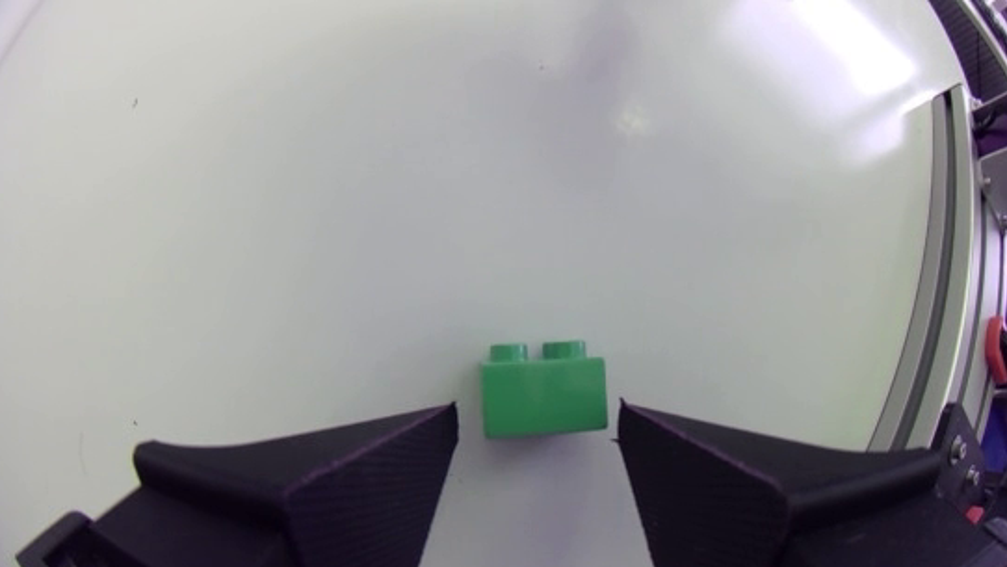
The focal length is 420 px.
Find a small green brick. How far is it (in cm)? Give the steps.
Pixel: (545, 389)
Edges: (482, 392), (605, 385)
Apparent size = sqrt((605 - 482)^2 + (392 - 385)^2) = 123 px
Real size ≈ 3.1 cm
Distance from the camera = focal length * real size / apparent size = 420 * 3.1 / 123 = 10.6 cm
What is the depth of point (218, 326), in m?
0.120
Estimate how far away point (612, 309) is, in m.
0.140
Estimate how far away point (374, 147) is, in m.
0.134
